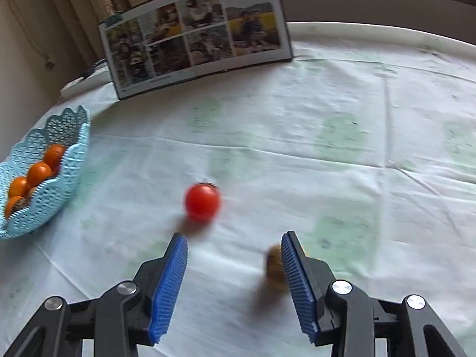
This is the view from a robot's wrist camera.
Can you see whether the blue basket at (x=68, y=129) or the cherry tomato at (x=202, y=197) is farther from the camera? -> blue basket
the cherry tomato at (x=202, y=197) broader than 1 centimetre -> Yes
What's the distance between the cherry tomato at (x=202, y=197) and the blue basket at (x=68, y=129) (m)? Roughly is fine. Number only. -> 0.27
